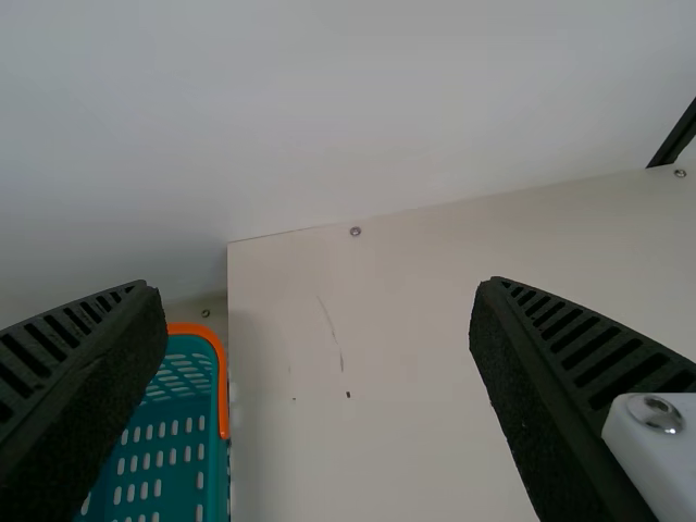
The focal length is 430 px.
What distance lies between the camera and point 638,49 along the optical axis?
0.414 meters

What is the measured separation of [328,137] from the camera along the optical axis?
444 mm

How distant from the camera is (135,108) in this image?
1.247ft

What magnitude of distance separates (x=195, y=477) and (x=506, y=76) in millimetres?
602

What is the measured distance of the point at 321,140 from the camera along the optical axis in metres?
0.445

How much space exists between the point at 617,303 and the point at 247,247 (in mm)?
447

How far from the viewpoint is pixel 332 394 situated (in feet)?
1.472

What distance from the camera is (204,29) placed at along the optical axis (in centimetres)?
33.4

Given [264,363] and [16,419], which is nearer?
[16,419]

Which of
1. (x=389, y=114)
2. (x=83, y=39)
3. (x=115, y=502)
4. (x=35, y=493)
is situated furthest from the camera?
(x=115, y=502)

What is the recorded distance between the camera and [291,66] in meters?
0.372

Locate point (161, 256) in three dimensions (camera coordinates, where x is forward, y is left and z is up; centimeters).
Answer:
(56.4, 24.9, -0.3)

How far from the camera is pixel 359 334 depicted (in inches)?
18.95

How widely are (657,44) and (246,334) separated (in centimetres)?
52.4

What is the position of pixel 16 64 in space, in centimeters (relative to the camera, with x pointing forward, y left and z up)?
(33.3, 26.2, 15.0)

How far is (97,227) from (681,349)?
0.662m

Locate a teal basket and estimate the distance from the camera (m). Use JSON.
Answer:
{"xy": [224, 381], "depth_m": 0.407}

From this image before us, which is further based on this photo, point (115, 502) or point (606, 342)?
point (115, 502)
